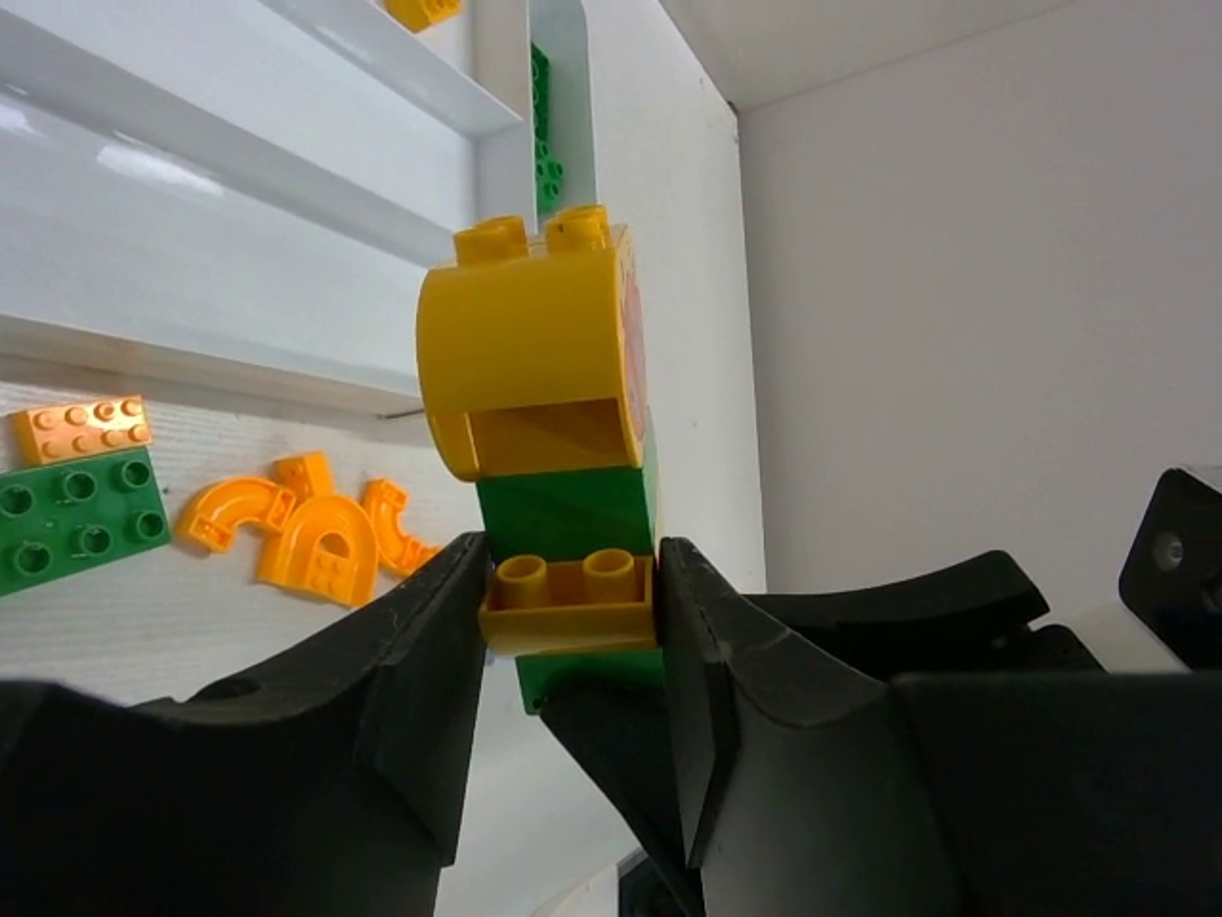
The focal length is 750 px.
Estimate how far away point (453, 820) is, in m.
0.11
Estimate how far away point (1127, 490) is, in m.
0.68
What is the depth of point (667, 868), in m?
0.16
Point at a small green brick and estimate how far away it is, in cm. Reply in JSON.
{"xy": [558, 514], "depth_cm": 14.0}
